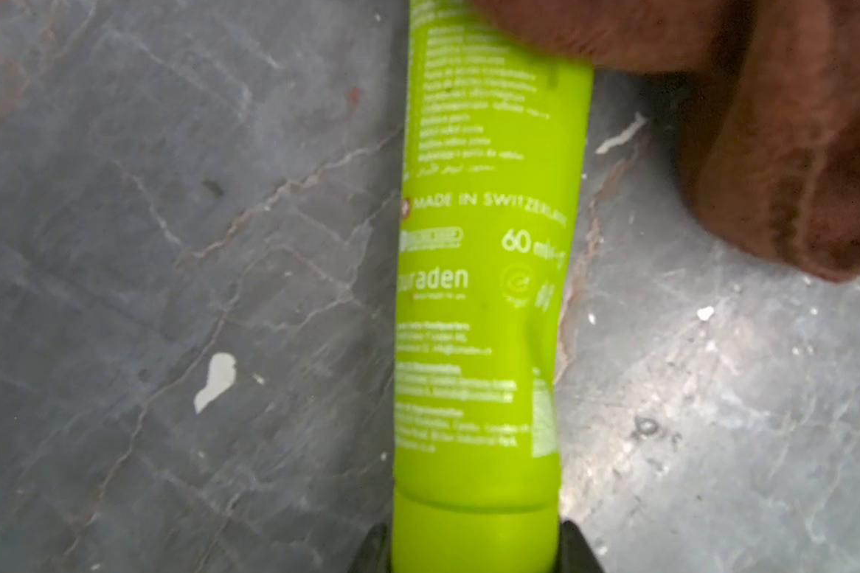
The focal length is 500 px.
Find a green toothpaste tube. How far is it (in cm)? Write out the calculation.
Position in the image: (480, 290)
Opposite edges: (395, 322), (558, 329)
Size in pixels = √((558 − 395)² + (329 − 322)²) = 163 px
Real size ≈ 2.8 cm
Depth = focal length × real size ÷ size in pixels = 500 × 2.8 ÷ 163 = 8.6 cm
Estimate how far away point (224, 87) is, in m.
0.10
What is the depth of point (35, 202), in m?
0.10
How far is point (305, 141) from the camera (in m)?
0.10
